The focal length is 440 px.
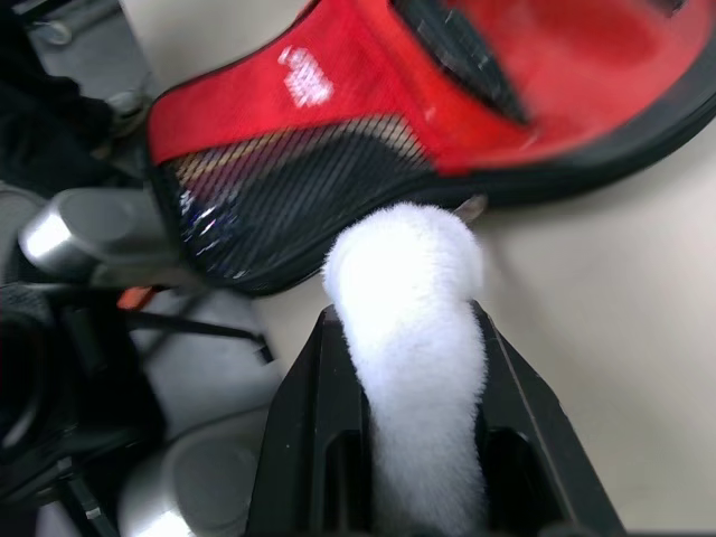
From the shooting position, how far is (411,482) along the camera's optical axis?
0.06 metres

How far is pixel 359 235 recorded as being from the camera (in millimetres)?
76

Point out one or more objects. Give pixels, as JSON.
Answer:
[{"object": "case", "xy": [369, 101]}]

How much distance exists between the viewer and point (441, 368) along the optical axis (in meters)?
0.06

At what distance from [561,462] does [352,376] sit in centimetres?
3.0

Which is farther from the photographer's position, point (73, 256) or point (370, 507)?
point (73, 256)

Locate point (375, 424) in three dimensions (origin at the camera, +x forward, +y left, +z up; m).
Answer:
(0.062, -0.003, -0.022)

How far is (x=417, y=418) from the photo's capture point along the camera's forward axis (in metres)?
0.06

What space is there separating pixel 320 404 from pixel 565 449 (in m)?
0.03

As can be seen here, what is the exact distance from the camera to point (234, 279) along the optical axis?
0.16m

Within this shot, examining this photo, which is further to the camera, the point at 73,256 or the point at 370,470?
the point at 73,256

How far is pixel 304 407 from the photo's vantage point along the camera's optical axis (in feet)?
0.21

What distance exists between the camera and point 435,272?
6.8 cm

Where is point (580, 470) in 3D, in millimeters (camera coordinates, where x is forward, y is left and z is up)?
(56, -29, -26)

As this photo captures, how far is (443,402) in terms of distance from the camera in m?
0.06

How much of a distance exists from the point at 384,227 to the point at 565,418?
0.130 feet
